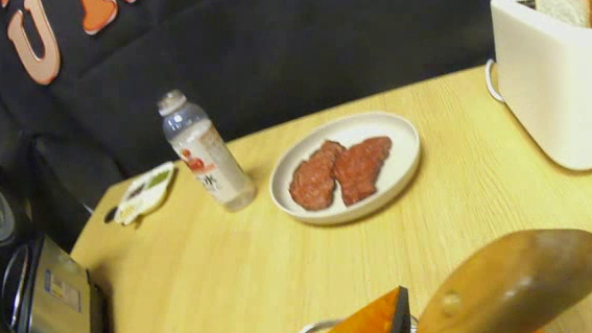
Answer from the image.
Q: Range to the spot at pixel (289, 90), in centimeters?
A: I'd say 62 cm.
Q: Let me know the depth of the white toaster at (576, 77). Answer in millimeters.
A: About 178 mm from the camera.
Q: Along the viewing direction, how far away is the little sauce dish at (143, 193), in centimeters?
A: Roughly 65 cm from the viewpoint.
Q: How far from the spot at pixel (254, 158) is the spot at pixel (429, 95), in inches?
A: roughly 12 in
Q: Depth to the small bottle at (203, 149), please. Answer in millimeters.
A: 419 mm, roughly.
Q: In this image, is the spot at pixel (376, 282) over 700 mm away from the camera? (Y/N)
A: N
